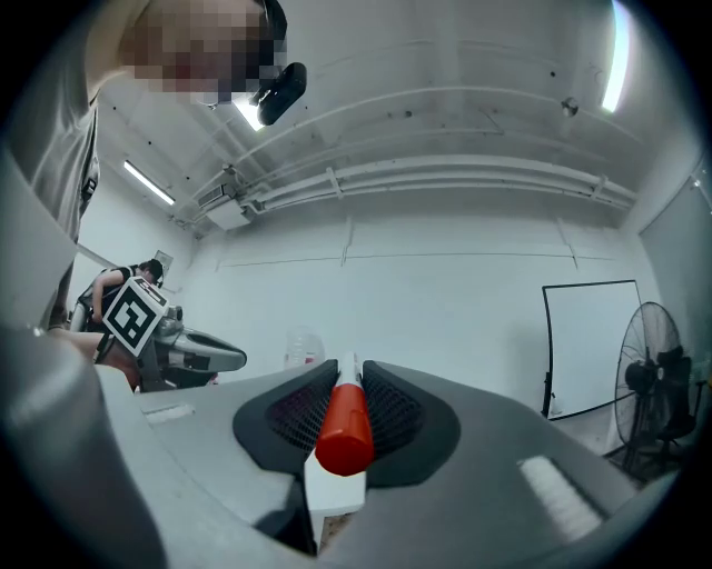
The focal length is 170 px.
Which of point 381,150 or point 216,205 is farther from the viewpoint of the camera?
point 216,205

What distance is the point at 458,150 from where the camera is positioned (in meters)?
1.61

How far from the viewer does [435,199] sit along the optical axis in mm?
1653

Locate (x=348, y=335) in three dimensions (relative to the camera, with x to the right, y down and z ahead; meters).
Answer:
(-0.061, 0.462, 1.409)

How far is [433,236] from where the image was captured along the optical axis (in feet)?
4.91

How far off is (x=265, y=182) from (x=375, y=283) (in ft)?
6.36

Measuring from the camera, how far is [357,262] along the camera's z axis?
1657mm

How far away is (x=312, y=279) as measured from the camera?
1765mm

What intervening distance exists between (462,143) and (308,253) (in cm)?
237.1

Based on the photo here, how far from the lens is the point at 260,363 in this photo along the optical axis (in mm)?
1578

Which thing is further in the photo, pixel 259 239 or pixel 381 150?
pixel 259 239

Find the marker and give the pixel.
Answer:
[343,428]

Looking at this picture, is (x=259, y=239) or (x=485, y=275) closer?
(x=485, y=275)

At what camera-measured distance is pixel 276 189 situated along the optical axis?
5.454 ft

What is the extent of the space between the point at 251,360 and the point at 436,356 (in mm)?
1886

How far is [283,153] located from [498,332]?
10.363 feet

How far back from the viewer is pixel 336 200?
215.8 cm

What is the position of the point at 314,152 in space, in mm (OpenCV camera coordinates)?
(-562, -1747, 1914)
